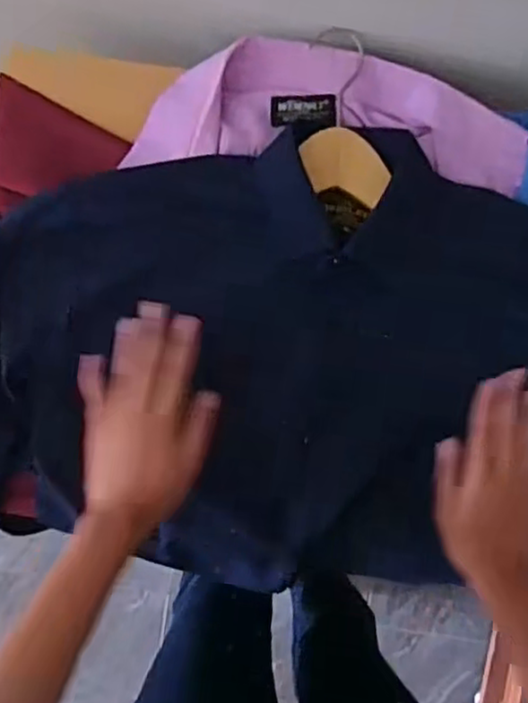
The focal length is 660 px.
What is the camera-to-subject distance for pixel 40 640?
1.405 feet

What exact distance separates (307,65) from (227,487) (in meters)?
0.368

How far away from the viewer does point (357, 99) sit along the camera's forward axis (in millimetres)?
567

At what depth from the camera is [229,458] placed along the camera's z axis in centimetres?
56.1

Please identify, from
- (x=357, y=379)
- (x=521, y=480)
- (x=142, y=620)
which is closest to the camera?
(x=521, y=480)

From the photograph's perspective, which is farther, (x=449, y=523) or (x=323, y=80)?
(x=323, y=80)

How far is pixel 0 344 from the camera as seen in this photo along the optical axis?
54.6 centimetres

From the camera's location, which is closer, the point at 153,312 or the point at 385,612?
the point at 153,312

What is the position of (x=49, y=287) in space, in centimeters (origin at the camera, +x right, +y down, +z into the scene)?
(-16.9, -5.1, 54.4)

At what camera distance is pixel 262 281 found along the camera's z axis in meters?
0.547

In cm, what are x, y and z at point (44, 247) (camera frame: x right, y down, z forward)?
(-17.2, -8.2, 54.3)

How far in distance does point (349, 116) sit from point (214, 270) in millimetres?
178

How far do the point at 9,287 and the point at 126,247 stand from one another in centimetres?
9.8

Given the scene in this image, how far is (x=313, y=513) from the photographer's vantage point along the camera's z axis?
0.549 m

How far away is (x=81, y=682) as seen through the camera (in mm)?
1284

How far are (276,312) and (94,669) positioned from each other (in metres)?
1.050

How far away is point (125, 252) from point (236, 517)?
238mm

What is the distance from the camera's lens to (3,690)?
405 millimetres

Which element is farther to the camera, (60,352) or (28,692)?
(60,352)

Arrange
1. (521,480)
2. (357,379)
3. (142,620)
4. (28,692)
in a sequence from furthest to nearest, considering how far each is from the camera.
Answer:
(142,620) → (357,379) → (521,480) → (28,692)

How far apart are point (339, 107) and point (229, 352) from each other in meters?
0.227

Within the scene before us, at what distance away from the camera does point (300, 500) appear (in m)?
0.551

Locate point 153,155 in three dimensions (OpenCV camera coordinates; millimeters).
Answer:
(-89, -162, 564)
